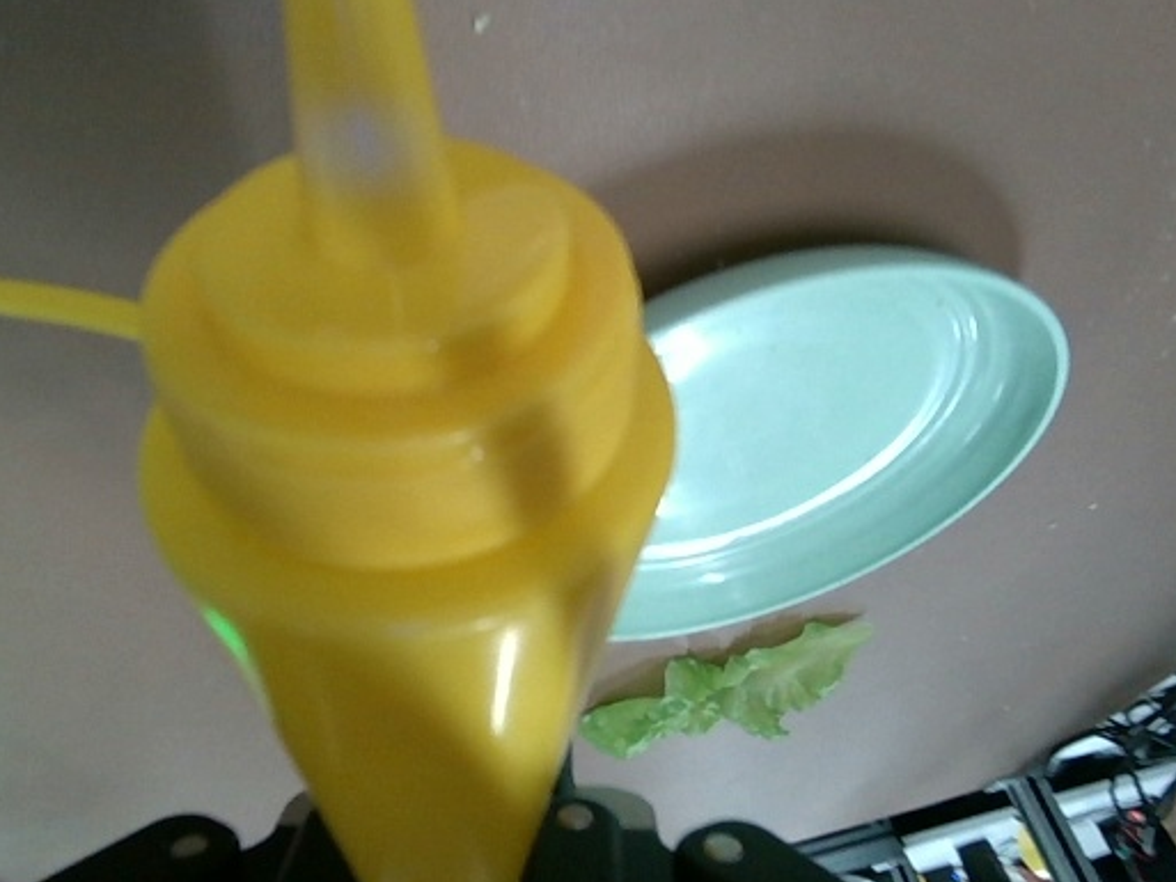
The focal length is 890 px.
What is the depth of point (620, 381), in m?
0.076
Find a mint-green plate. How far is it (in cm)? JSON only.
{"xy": [849, 441], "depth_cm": 31.4}
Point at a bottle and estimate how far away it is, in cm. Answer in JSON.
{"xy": [409, 567], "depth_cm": 6.9}
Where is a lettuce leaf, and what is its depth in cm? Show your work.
Position in the image: (723, 693)
Edges: (584, 736), (849, 665)
Size in the image = √((849 - 584)² + (736 - 665)²) = 274 px
Real size ≈ 15.5 cm
Depth = focal length × real size / size in the image = 890 × 15.5 / 274 = 50.3 cm
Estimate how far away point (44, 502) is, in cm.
24.9
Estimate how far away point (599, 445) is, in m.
0.076
